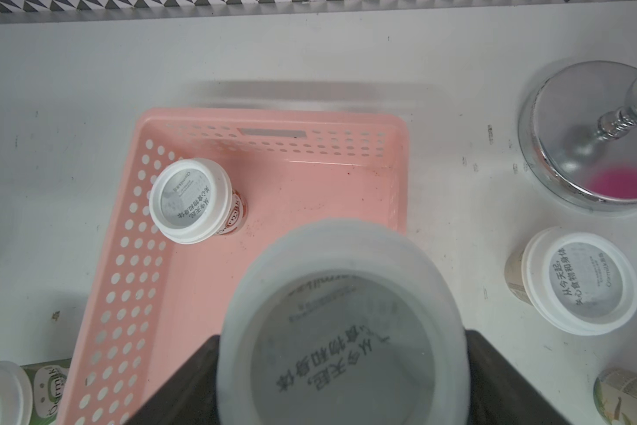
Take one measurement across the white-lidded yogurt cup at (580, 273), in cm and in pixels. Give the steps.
Physical span ≈ 7.2 cm
Edge pixels: (546, 319), (606, 240)
Apparent span = √((606 − 546)² + (319 − 240)²) = 99 px
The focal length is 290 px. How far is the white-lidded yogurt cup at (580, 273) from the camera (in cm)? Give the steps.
Depth = focal length × physical span ÷ apparent span = 290 × 7.2 ÷ 99 = 21.1 cm
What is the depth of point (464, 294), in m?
0.284
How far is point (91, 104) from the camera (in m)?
0.389
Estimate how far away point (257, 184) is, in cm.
33.0
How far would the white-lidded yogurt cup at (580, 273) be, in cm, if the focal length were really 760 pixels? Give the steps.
Depth = focal length × physical span ÷ apparent span = 760 × 7.2 ÷ 99 = 55.3 cm
